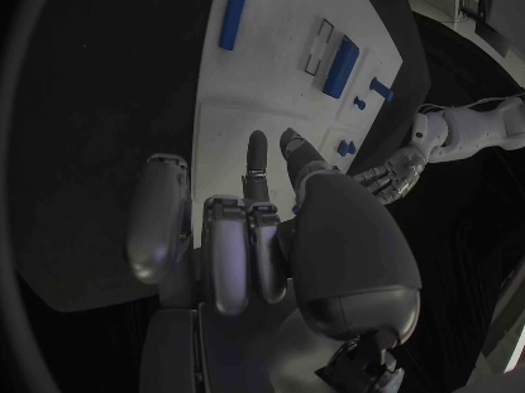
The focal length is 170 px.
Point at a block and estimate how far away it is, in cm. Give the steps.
Location: (339, 66)
Opposite edges: (329, 95), (352, 42)
Apparent size = √((352 − 329)² + (95 − 42)²) = 58 px
True size ≈ 6.4 cm
Distance = focal length × true size / apparent size = 170 × 6.4 / 58 = 18.8 cm
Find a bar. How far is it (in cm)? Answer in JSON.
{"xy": [233, 13], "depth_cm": 10.8}
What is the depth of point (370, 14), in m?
0.190
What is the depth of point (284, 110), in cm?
21.5
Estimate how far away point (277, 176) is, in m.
0.275
